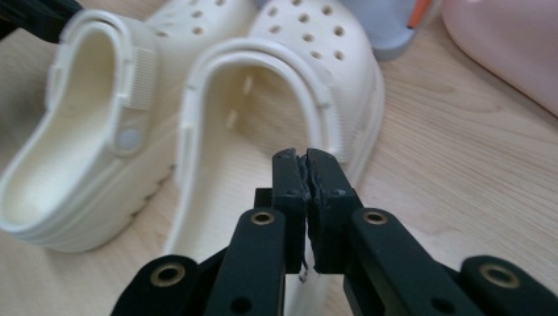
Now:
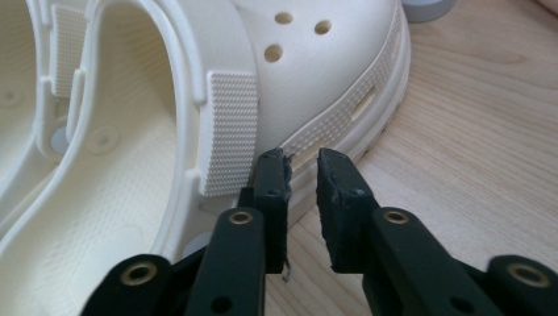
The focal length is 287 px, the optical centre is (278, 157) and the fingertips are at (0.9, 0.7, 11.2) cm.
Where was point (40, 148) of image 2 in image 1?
[110, 144]
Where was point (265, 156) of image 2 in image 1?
[278, 156]
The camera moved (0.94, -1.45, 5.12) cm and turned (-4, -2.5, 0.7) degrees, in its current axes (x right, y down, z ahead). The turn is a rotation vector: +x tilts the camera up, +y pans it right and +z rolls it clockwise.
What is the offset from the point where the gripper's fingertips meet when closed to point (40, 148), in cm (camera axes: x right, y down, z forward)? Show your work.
Same point in image 1: (110, 144)
Lens distortion: small
Without the rotation = (110, 144) rotated by (4, 2.5, -0.7) degrees = (125, 126)
Shift in x = 125 - 40 = 85 px
Pixels from centre = 125 - 278 = -153 px
Depth = (focal length · move right - pixels from centre · move ahead) / shift = (287 · 0.94 - (-153) · 5.12) / 85 = (269.78 - (-783.36)) / 85 = 1053.14 / 85 = 12.4 cm
Right of the camera = (x - centre x) · depth / focal length = (40 - 278) · 12.4 / 287 = -10.3 cm
Down from the camera = (y - centre y) · depth / focal length = (148 - 157) · 12.4 / 287 = -0.4 cm
Offset = (right, down, depth) - fingertips = (-10.3, -0.4, 12.4) - (0.9, 0.7, 11.2) = (-11.2, -1.1, 1.2) cm
Would the fingertips close on that exact spot? no
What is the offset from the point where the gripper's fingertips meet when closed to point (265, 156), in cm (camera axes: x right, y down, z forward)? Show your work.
Same point in image 1: (278, 156)
Lens distortion: small
Without the rotation = (278, 156) rotated by (4, 2.5, -0.7) degrees = (290, 136)
Shift in x = 290 - 265 = 25 px
Pixels from centre = 290 - 278 = 12 px
Depth = (focal length · move right - pixels from centre · move ahead) / shift = (287 · 0.94 - 12 · 5.12) / 25 = (269.78 - 61.44) / 25 = 208.34 / 25 = 8.3 cm
Right of the camera = (x - centre x) · depth / focal length = (265 - 278) · 8.3 / 287 = -0.4 cm
Down from the camera = (y - centre y) · depth / focal length = (156 - 157) · 8.3 / 287 = 0.0 cm
Offset = (right, down, depth) - fingertips = (-0.4, 0.0, 8.3) - (0.9, 0.7, 11.2) = (-1.3, -0.7, -2.9) cm
Would the fingertips close on that exact spot? maybe
